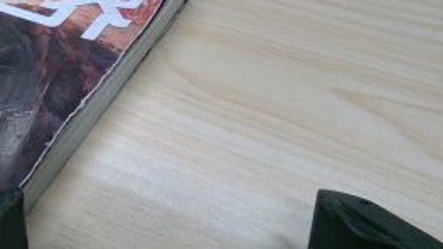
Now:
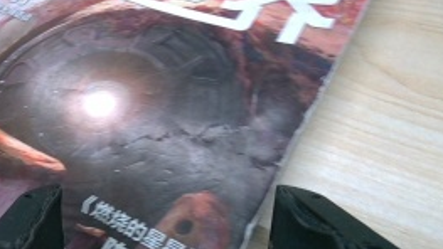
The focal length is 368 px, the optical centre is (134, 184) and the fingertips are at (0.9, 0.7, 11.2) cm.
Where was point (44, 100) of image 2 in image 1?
out of view
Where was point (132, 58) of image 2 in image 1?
out of view
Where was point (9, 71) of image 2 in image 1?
out of view
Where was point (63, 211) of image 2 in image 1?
out of view
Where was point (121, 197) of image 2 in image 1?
out of view
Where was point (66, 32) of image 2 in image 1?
out of view
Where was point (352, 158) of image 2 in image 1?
[136, 147]
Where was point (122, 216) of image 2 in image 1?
out of view
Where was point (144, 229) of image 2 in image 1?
out of view
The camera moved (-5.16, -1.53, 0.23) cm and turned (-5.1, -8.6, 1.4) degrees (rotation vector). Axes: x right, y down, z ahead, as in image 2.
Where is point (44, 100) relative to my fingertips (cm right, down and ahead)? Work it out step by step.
Match in image 1: out of view, so can't triangulate
Depth ~ 13.8 cm
Right of the camera = (x - centre x) * depth / focal length = (44 - 134) * 13.8 / 368 = -3.4 cm
Down from the camera = (y - centre y) * depth / focal length = (100 - 184) * 13.8 / 368 = -3.1 cm
From the fingertips = (right, down, depth) - fingertips = (-3.4, -3.1, 13.8) - (0.9, 0.7, 11.2) = (-4.3, -3.8, 2.6) cm
Would the fingertips close on that exact spot? no
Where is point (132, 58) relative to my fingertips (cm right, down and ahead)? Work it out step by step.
Match in image 1: out of view, so can't triangulate
Depth ~ 14.0 cm
Right of the camera = (x - centre x) * depth / focal length = (132 - 134) * 14.0 / 368 = -0.1 cm
Down from the camera = (y - centre y) * depth / focal length = (58 - 184) * 14.0 / 368 = -4.8 cm
From the fingertips = (right, down, depth) - fingertips = (-0.1, -4.8, 14.0) - (0.9, 0.7, 11.2) = (-1.0, -5.5, 2.8) cm
Would the fingertips close on that exact spot? no
